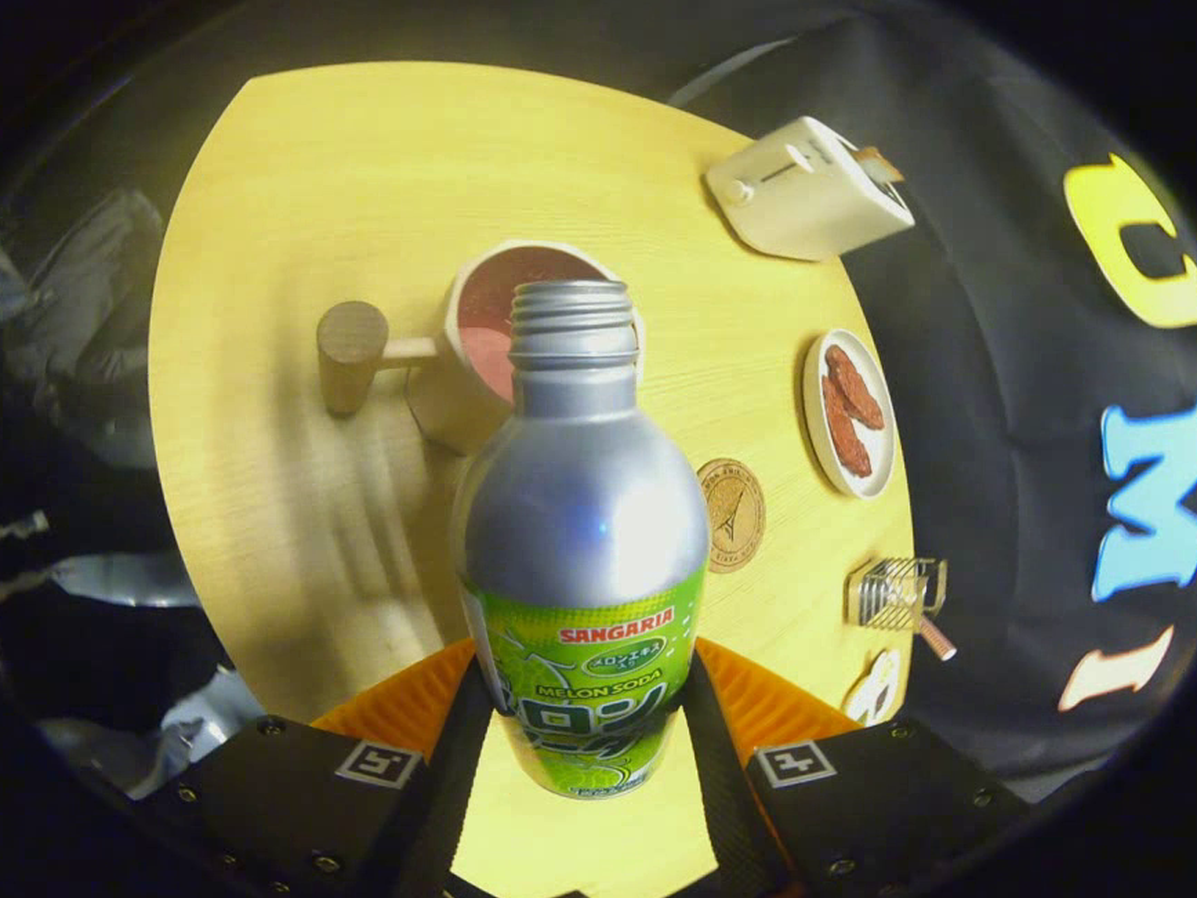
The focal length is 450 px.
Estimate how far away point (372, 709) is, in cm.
9.1
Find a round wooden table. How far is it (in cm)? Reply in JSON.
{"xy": [343, 202], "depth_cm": 22.4}
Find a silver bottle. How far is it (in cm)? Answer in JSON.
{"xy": [577, 520], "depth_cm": 8.4}
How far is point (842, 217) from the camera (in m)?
0.33
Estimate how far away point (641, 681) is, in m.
0.10
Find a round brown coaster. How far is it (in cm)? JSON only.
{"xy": [732, 514], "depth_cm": 33.7}
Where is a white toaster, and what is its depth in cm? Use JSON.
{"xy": [809, 188], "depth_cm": 31.2}
